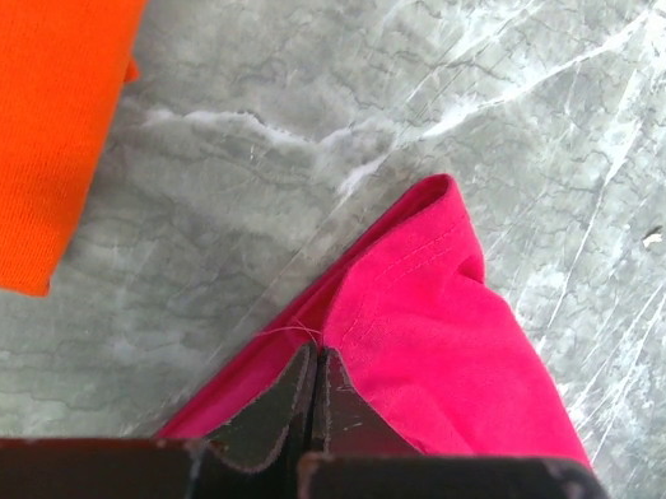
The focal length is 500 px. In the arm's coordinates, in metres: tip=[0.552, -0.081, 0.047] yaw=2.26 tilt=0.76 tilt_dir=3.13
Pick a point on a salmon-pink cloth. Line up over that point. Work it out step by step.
Salmon-pink cloth: at (437, 353)
Going straight down, the gripper lands at: (285, 330)
Error right in the image ~ 0.061 m
Error up in the image ~ -0.018 m
Image right, in the arm's axes = (cos(yaw), sin(yaw)) = (cos(2.26), sin(2.26)) = (-0.636, 0.772)
Image up, in the arm's axes = (-sin(yaw), cos(yaw)) = (-0.772, -0.636)
Move = error right * image right + error up * image up = 0.061 * (-0.636, 0.772) + (-0.018) * (-0.772, -0.636) = (-0.025, 0.059) m
Target = tip + move = (0.552, -0.081) + (-0.025, 0.059) = (0.527, -0.022) m
Distance to move = sqrt((-0.025)**2 + 0.059**2) = 0.064 m
Lined up to begin with (within 0.02 m)? 0.064 >= 0.02, so no
